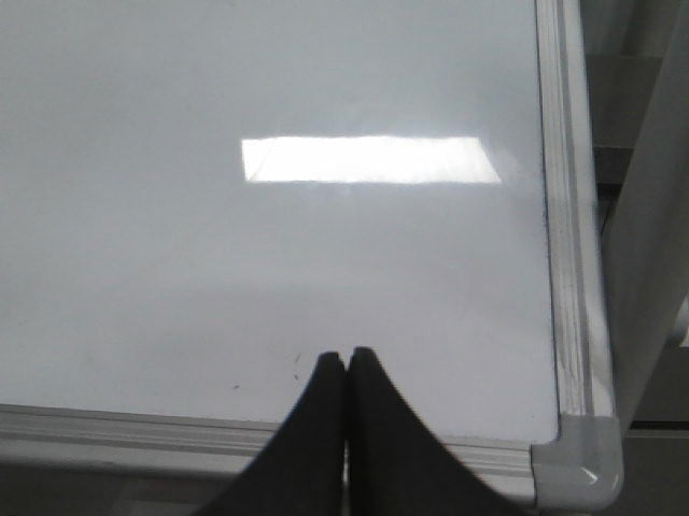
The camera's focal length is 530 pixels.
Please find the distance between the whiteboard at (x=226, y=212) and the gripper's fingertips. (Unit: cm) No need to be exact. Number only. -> 13
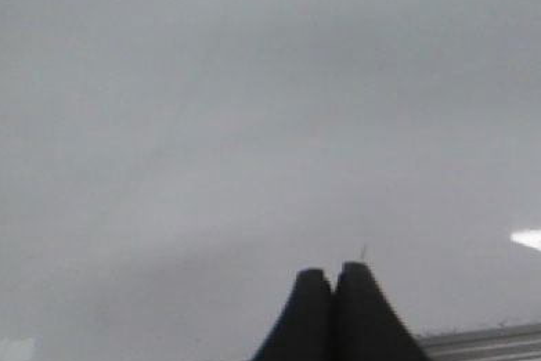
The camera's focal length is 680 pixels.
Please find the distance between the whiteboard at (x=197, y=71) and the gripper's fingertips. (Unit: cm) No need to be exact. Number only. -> 11
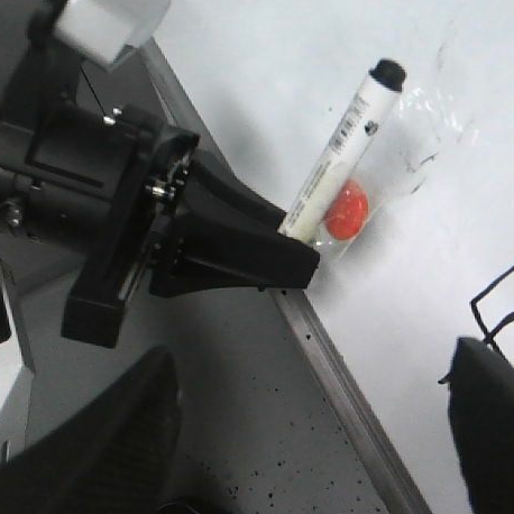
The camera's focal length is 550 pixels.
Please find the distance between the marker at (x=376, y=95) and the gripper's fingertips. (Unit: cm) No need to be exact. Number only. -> 14
